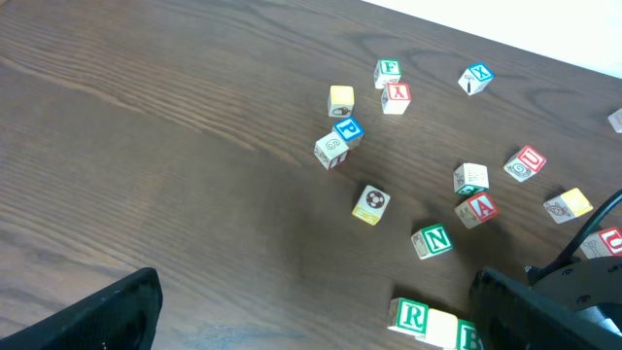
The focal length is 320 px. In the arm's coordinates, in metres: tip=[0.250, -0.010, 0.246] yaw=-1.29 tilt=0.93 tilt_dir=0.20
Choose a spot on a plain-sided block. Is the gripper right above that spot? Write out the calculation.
Plain-sided block: pixel (374, 199)
Spot straight below the gripper: (283, 320)
Offset right in the image ≈ 0.095 m
Offset up in the image ≈ 0.124 m
Image right, in the arm's axes = (cos(yaw), sin(yaw)) = (cos(-1.29), sin(-1.29)) = (0.277, -0.961)
Image up, in the arm's axes = (-sin(yaw), cos(yaw)) = (0.961, 0.277)
Move = offset right × image right + offset up × image up = 0.095 × (0.277, -0.961) + 0.124 × (0.961, 0.277) = (0.145, -0.057) m
Target = tip + move = (0.250, -0.010) + (0.145, -0.057) = (0.395, -0.067) m
Distance to move = √(0.145² + (-0.057)²) = 0.156 m
Lined up (within 0.02 m)? 0.156 ≥ 0.02, so no
